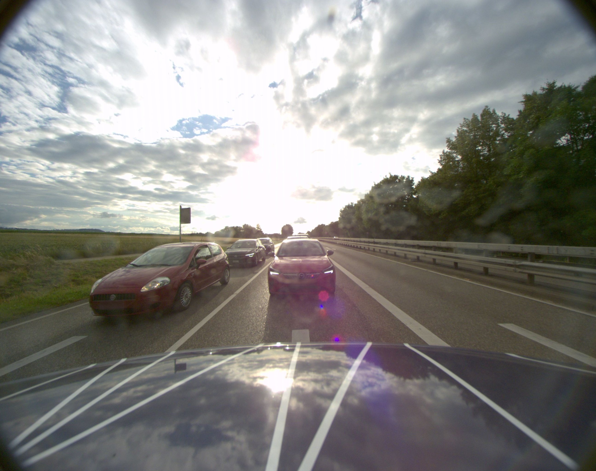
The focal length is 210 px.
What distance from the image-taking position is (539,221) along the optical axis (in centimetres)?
1530

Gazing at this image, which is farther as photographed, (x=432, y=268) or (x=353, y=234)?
(x=353, y=234)

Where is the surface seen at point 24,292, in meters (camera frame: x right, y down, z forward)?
(-9.38, 1.88, 7.16)

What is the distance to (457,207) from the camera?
22610 mm

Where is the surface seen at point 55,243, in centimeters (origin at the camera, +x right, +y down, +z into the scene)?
(-1893, 45, 1626)

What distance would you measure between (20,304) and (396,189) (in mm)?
44166

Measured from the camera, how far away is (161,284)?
162 inches

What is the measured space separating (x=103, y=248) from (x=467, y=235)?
114 feet

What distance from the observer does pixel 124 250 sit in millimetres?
17021

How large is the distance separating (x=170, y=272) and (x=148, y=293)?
2.25 feet

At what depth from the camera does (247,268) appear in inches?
450

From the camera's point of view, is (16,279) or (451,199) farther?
(451,199)

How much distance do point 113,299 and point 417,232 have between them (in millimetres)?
41738

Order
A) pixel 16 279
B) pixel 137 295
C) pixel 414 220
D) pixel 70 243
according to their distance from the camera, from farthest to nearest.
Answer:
pixel 414 220
pixel 70 243
pixel 16 279
pixel 137 295

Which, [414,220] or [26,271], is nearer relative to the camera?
[26,271]

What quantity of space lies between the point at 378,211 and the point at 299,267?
40.4 metres

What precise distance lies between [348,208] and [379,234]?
2410 cm

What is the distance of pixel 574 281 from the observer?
14.3ft

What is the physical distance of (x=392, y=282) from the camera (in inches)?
280

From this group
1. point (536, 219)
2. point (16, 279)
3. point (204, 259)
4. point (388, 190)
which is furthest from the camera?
point (388, 190)

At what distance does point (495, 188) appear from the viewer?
54.7ft

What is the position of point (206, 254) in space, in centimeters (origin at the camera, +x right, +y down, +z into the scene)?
(-305, 53, 686)

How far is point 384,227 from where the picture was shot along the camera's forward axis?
152 feet
